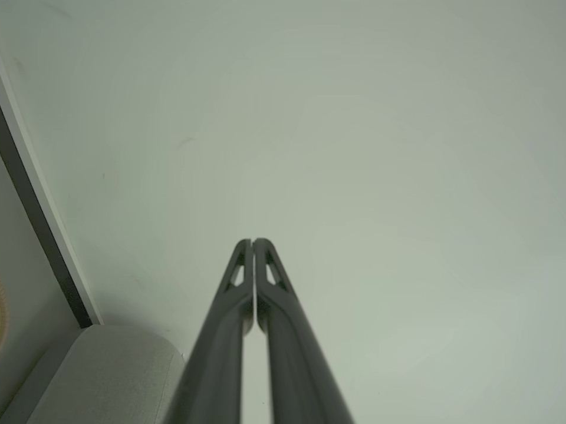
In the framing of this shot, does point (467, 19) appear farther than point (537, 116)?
No

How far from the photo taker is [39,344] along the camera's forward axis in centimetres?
59.1

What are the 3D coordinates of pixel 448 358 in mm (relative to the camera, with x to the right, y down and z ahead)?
(502, 449, 906)

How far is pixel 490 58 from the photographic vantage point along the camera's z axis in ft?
1.684

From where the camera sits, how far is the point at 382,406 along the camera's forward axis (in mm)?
1039

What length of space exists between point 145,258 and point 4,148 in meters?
0.358

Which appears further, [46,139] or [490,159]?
[490,159]

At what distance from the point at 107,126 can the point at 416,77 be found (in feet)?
1.811

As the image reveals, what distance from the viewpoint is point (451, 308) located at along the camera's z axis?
0.798m

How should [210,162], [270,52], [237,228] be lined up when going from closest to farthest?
1. [270,52]
2. [210,162]
3. [237,228]

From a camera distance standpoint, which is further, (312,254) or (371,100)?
(312,254)

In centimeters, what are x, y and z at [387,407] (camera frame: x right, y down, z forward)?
(37.6, 70.9, 104.3)

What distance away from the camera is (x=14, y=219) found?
0.528 metres

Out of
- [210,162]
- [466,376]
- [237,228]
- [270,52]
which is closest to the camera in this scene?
[270,52]

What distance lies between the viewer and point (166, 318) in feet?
2.482

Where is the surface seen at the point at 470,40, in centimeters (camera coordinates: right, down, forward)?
(30.1, -27.6, 49.9)

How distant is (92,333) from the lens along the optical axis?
0.628 m

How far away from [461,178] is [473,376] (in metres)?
0.727

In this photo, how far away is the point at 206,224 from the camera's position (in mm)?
621

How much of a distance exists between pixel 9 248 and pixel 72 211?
142mm

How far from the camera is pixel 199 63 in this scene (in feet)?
1.550

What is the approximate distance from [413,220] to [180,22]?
1.919 ft

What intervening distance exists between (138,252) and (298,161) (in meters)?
0.423
